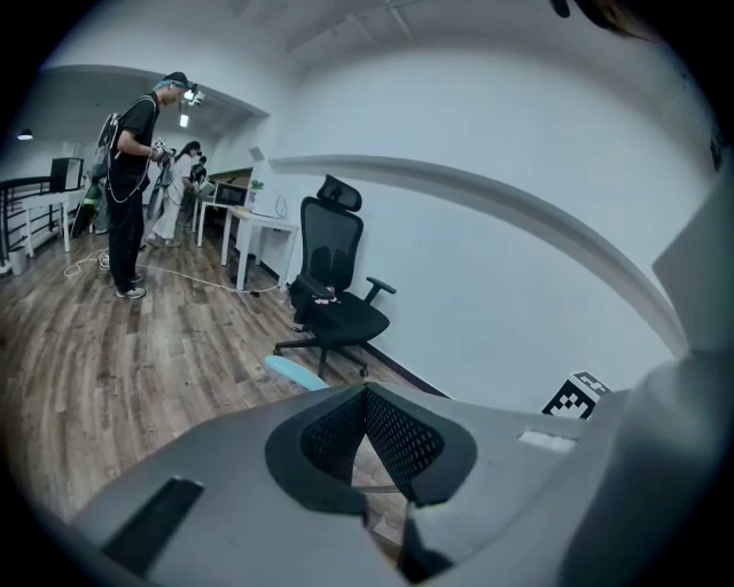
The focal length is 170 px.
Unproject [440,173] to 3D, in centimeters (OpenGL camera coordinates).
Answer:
(49.0, 80.0, -96.7)

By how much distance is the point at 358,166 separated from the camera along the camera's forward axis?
4.334 ft

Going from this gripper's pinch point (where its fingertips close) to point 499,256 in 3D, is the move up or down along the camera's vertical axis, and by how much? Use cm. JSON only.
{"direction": "up", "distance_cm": 28.4}

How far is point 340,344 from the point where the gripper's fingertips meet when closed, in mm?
757

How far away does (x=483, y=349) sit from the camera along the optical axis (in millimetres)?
1004

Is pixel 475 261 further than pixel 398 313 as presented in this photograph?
No

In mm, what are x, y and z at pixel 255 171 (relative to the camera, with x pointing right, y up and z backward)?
(-1686, 1853, -2029)

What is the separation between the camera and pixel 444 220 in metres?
1.05

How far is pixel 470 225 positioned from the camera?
3.167 ft

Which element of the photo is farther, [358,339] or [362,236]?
[362,236]

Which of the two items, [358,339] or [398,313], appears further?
[398,313]

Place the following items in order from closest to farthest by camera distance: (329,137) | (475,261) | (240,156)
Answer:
(475,261), (329,137), (240,156)

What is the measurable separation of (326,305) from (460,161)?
119.1cm

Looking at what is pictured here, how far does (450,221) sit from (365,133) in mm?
970

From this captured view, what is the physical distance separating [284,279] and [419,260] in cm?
153.2

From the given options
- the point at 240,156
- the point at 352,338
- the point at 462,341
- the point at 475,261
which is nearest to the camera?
the point at 352,338

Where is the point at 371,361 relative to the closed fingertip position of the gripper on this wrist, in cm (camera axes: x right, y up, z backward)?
(2.4, -50.9, -127.1)

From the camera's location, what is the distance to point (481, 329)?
1006mm

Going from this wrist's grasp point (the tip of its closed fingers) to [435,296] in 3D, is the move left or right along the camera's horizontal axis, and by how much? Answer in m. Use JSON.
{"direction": "right", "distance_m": 0.460}

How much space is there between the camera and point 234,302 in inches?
54.13

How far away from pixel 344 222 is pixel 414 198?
0.53 m

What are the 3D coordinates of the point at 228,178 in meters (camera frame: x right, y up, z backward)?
(-3.120, 2.619, -2.868)

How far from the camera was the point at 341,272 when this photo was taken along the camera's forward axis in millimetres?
1216

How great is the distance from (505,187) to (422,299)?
2.902ft

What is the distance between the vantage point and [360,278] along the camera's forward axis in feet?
4.75

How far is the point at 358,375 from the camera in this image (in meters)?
1.19

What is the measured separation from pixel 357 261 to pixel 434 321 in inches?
30.55
